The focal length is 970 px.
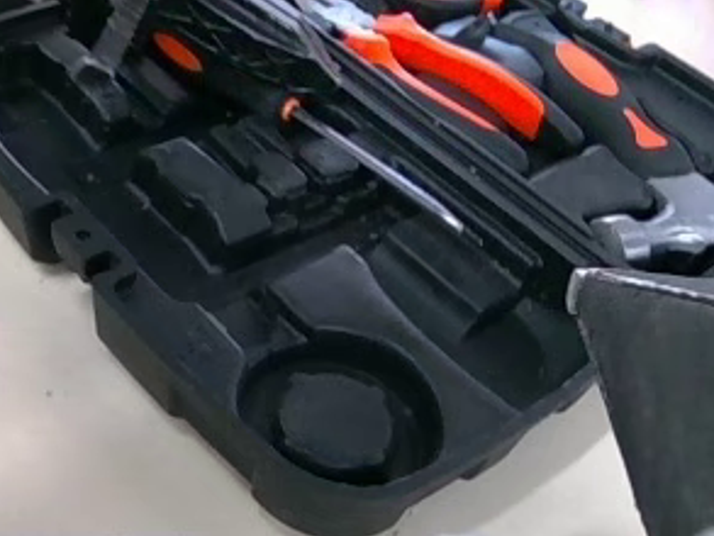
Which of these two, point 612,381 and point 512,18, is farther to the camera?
point 512,18

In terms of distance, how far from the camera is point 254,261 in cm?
31.6

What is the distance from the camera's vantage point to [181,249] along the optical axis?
314 millimetres

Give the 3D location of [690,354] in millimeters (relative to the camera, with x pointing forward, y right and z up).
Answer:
(86, 28, -7)

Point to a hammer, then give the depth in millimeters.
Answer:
[703,203], 377 millimeters

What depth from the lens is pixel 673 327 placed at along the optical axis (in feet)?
0.29

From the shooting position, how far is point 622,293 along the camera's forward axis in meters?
0.10

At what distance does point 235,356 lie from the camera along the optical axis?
0.908 ft

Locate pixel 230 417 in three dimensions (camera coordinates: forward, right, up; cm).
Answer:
(25.5, -3.4, -4.0)

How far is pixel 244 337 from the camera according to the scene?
284 millimetres

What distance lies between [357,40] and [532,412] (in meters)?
0.19

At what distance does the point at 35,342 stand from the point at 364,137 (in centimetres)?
13.6

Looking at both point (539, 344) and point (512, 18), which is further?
point (512, 18)

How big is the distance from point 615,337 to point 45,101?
300mm

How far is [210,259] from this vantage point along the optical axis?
1.024 feet

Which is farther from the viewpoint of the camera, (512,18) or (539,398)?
(512,18)

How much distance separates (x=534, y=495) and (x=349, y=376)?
0.199 ft

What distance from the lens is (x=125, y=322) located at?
0.27 metres
